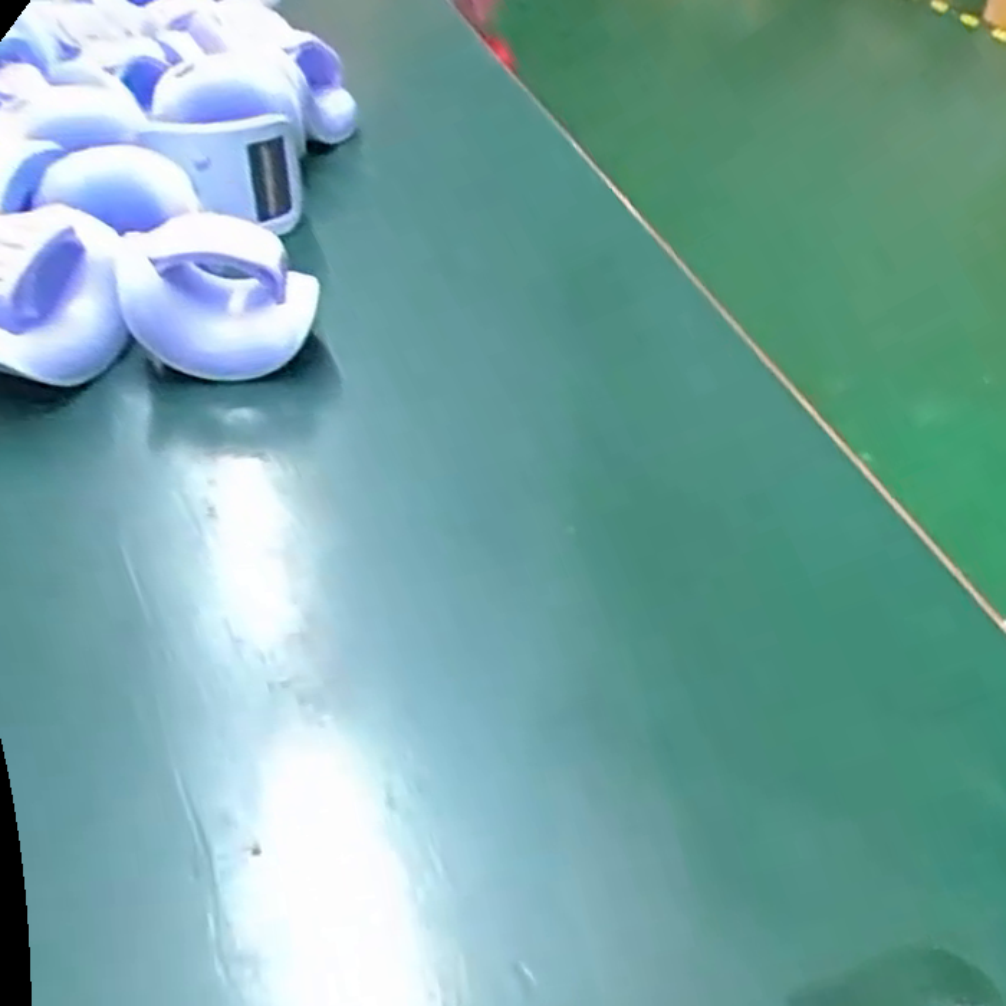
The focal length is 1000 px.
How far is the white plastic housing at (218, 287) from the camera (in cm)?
21.7
